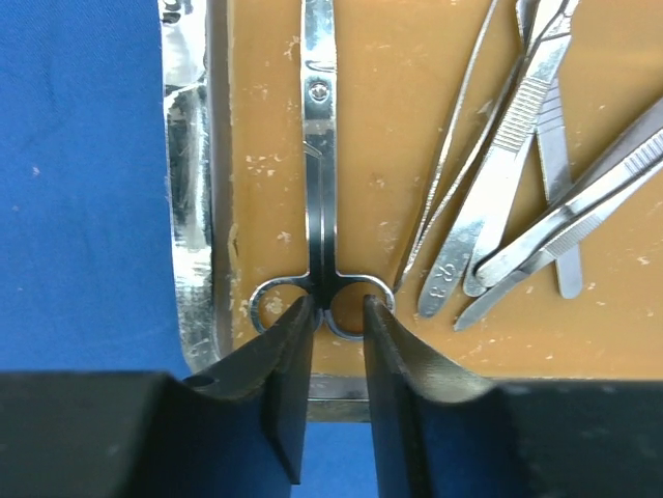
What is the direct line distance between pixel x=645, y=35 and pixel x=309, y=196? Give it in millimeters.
113mm
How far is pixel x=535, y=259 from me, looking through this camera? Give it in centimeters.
14.5cm
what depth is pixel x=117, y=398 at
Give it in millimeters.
33mm
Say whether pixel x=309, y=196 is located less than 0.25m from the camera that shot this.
yes
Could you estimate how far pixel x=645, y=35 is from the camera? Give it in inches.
4.8in
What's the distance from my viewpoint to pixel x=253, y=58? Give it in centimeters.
11.5cm
